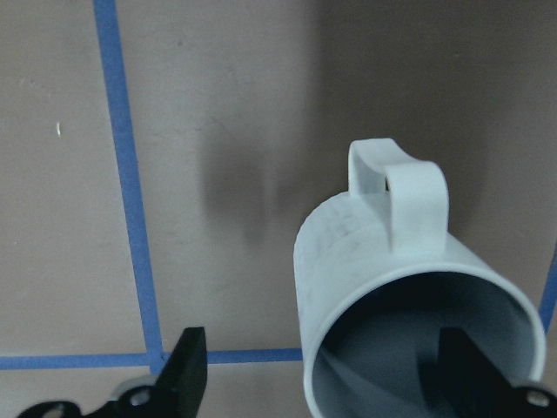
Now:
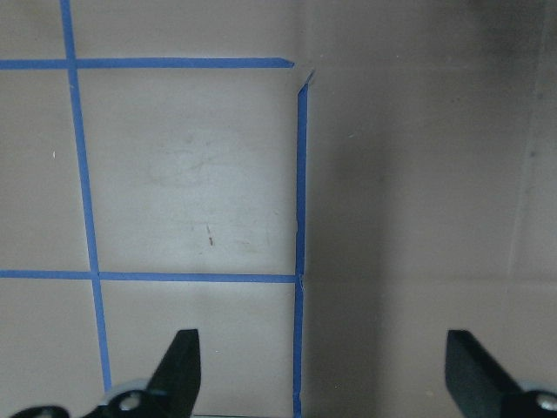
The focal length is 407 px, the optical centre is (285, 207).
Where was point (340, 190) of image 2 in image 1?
out of view
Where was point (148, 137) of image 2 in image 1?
[276, 98]
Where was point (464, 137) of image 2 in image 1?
out of view
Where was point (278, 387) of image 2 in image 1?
out of view
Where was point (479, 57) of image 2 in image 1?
out of view
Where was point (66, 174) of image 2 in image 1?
[94, 182]
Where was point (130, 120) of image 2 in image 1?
[238, 60]
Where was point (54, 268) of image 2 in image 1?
[80, 353]
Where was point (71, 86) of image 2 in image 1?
out of view
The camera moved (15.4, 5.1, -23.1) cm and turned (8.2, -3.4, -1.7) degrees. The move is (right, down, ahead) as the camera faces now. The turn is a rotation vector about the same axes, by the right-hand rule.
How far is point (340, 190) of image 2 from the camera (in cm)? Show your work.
Same point in image 1: out of view, so can't triangulate
Depth by eye ≈ 44.1 cm
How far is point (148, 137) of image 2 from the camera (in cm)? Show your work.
Same point in image 1: (276, 98)
Lens distortion: small
With the camera's turn undone = (276, 98) rotated by (-8.2, 3.4, 1.7) degrees = (302, 159)
Parallax in x = 302 - 148 = 154 px
Pixels from centre = 302 - 285 = 17 px
Depth = (focal length × move right - pixels from centre × move ahead) / parallax = (407 × 15.4 - 17 × (-23.1)) / 154 = (6267.8 - (-392.7)) / 154 = 6660.5 / 154 = 43.2 cm
